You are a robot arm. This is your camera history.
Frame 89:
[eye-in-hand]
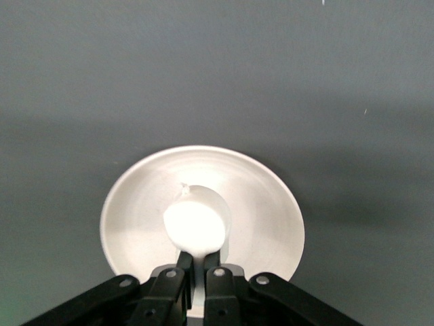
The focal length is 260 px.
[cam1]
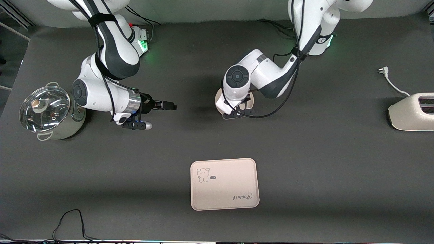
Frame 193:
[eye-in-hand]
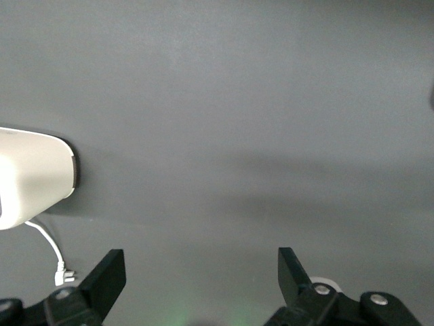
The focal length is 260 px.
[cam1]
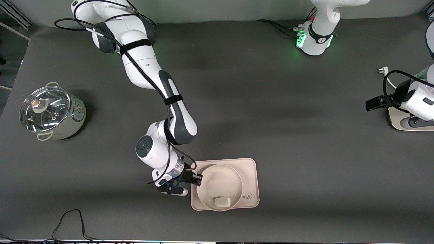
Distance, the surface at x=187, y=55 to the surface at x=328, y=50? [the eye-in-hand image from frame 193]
9.8 inches

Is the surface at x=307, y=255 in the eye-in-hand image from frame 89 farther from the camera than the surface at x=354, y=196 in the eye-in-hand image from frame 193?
nope

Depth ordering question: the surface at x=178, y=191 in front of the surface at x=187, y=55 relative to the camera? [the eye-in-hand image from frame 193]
nope

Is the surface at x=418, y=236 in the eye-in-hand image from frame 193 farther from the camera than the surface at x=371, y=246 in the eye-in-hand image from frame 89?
yep

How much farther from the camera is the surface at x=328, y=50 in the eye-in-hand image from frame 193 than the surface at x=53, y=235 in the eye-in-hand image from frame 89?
6.5 inches

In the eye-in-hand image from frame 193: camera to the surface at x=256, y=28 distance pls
17.9 inches

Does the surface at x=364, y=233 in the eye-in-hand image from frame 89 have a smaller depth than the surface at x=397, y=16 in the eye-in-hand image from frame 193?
yep

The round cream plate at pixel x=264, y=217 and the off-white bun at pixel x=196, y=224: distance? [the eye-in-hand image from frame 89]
5.7 inches

